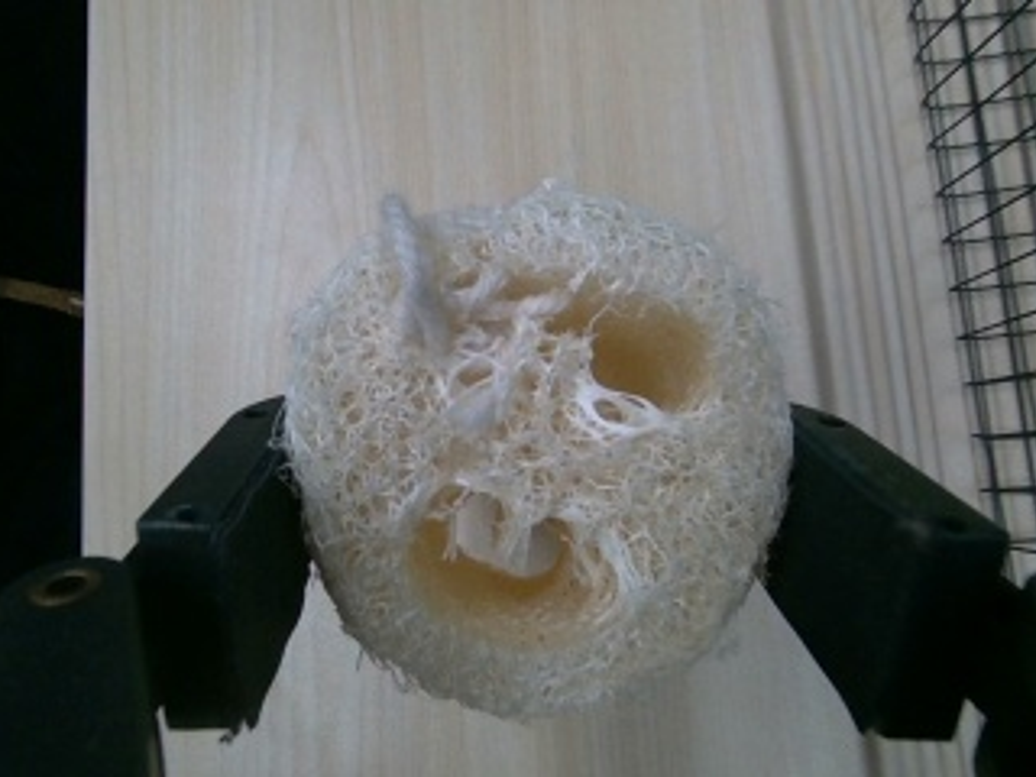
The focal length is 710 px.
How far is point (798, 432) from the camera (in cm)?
8.4
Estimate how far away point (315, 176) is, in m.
0.210
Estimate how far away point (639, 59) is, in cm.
20.5
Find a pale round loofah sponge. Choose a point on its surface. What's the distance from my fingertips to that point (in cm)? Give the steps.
Where the fingertips would meet: pixel (517, 429), depth ≈ 11.2 cm
Pale round loofah sponge: pixel (535, 441), depth ≈ 7.7 cm
Forward = object depth − fingertip depth = 7.7 − 11.2 = -3.5 cm
Right of the fingertips ≈ -0.1 cm
Down from the fingertips ≈ -0.1 cm
Distance = √(forward² + right² + down²) = √((-3.5)² + (-0.1)² + (-0.1)²) = 3.5 cm
